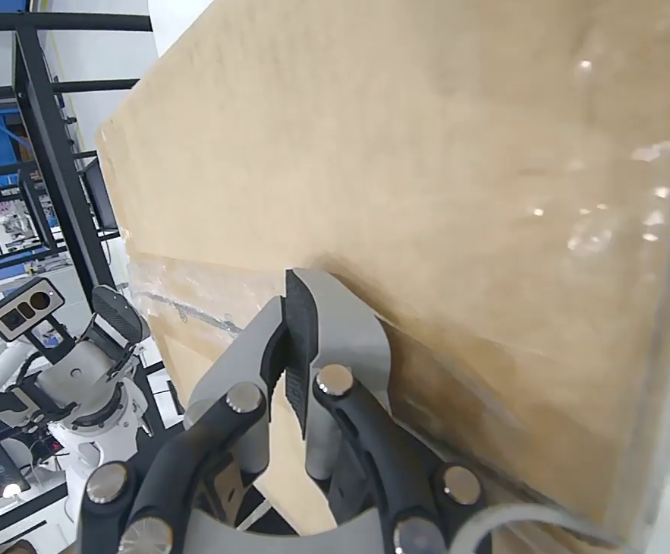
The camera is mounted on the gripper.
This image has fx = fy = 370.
What distance separates the spot at pixel (412, 348) from the spot at pixel (39, 336) in cm? Number only.
Answer:
40.9
What distance separates the spot at pixel (170, 461) from the spot at pixel (198, 336) in cm? Number only.
Answer:
16.1
What distance separates the spot at pixel (385, 177) from the spot at pixel (174, 10) in cm? Number only.
Answer:
50.9
Please tell me the depth of the spot at pixel (170, 461) as seen from the camera. Use cm. Number only.
Answer:
6.6
I want to know how far the spot at pixel (39, 336) is from the camera. Use cm. Number only.
Answer:
35.0
Compute the depth difference, the spot at pixel (198, 336) minus the spot at pixel (525, 286). Use cm. Number only.
Answer:
14.0
The spot at pixel (174, 10) is how far from the camera in cm? Number only.
Answer:
43.1
